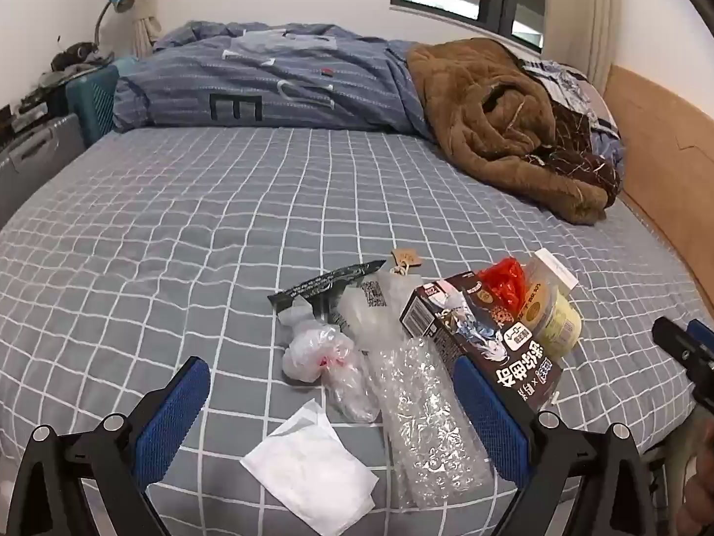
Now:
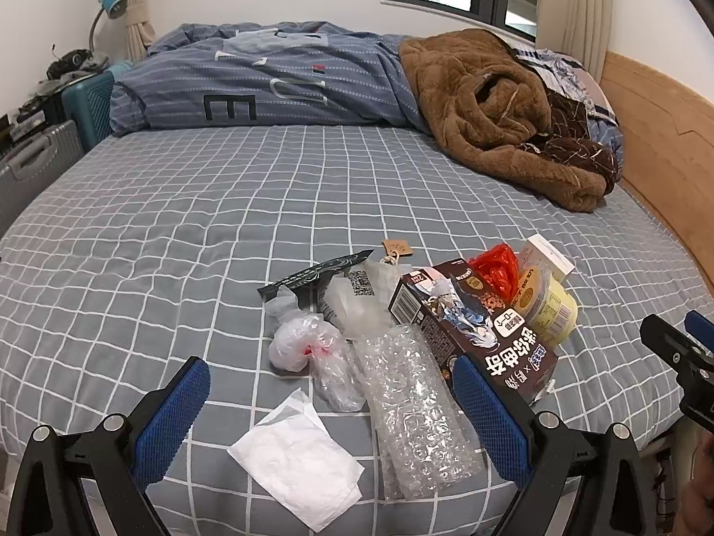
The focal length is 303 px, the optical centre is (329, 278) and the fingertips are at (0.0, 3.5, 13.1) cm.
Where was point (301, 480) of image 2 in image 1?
[315, 490]
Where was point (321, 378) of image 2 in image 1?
[335, 389]
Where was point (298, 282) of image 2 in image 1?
[311, 291]
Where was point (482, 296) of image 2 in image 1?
[492, 310]
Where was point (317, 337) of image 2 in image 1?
[333, 348]
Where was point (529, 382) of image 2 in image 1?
[536, 394]
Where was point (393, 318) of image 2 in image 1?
[405, 329]
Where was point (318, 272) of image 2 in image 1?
[331, 281]
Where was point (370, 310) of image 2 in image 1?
[384, 322]
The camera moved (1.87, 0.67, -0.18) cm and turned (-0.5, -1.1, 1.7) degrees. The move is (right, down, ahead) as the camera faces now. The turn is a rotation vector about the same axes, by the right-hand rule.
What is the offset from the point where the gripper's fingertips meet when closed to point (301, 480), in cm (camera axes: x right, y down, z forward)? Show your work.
In image 1: (315, 490)
Lens distortion: too large to triangulate
Depth: about 19.0 cm
Right of the camera: about -2.1 cm
Down from the camera: about 15.1 cm
Offset = (right, down, depth) - fingertips = (-2.1, 15.1, 19.0) - (0.0, 3.5, 13.1) = (-2.1, 11.6, 5.9) cm
Would closing now pinch that exact spot? no
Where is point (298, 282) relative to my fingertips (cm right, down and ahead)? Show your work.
In image 1: (311, 291)
Lens distortion: small
With the camera's turn undone = (311, 291) rotated by (0.5, 1.1, -1.7) degrees = (317, 289)
Parallax in x = 317 - 298 = 19 px
Pixels from centre = 317 - 329 = -12 px
Depth = (focal length * move right - pixels from centre * move ahead) / parallax = (303 * 1.87 - (-12) * (-0.18)) / 19 = (566.61 - 2.16) / 19 = 564.45 / 19 = 29.7 cm
Right of the camera = (x - centre x) * depth / focal length = (298 - 329) * 29.7 / 303 = -3.0 cm
Down from the camera = (y - centre y) * depth / focal length = (282 - 278) * 29.7 / 303 = 0.4 cm
Offset = (right, down, depth) - fingertips = (-3.0, 0.4, 29.7) - (0.0, 3.5, 13.1) = (-3.0, -3.1, 16.6) cm
Would closing now pinch that exact spot? no
